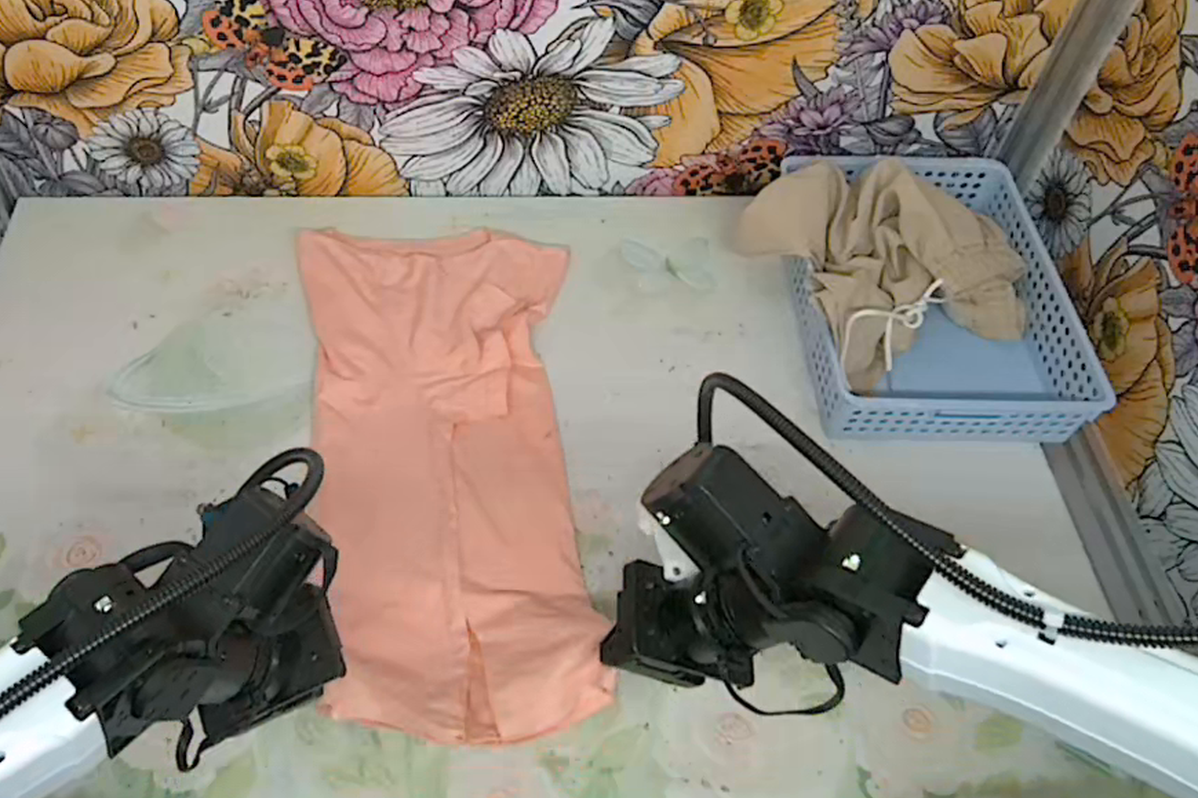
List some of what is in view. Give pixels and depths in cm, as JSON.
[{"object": "beige drawstring garment", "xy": [876, 247], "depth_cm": 108.8}]
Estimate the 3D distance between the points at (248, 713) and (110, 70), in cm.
73.8
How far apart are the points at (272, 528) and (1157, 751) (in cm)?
43.5
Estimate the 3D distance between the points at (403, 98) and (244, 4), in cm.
19.6
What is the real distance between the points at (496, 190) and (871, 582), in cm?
79.9
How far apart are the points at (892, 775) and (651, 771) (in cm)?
19.2
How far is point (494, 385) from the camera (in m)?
1.048
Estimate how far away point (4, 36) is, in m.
1.101
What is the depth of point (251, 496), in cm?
59.9
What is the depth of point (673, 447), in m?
1.034
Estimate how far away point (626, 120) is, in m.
1.183
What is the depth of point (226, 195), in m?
1.260
